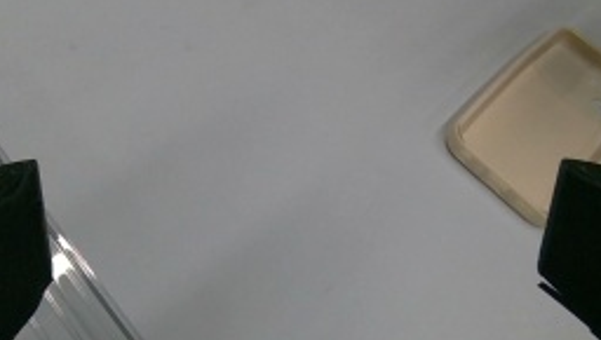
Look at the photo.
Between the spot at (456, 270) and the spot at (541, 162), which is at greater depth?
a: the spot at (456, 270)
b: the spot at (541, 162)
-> b
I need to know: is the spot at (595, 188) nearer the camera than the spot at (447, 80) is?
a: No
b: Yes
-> b
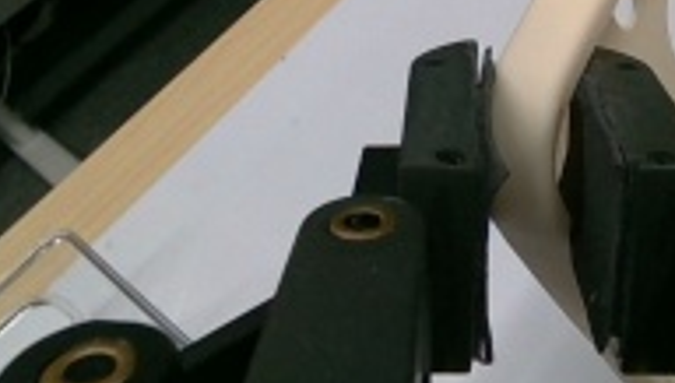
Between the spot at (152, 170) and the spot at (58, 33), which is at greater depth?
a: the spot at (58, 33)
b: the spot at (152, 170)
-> a
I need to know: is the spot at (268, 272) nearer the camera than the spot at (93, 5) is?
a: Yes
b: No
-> a
